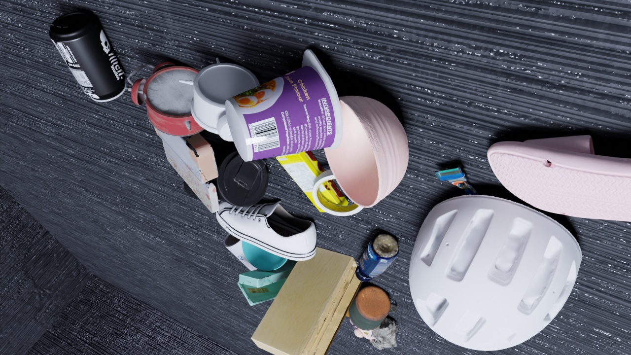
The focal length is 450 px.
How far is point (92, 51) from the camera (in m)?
0.769
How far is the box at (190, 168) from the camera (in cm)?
85.0
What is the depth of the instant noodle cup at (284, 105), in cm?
58.9
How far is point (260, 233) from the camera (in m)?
0.923
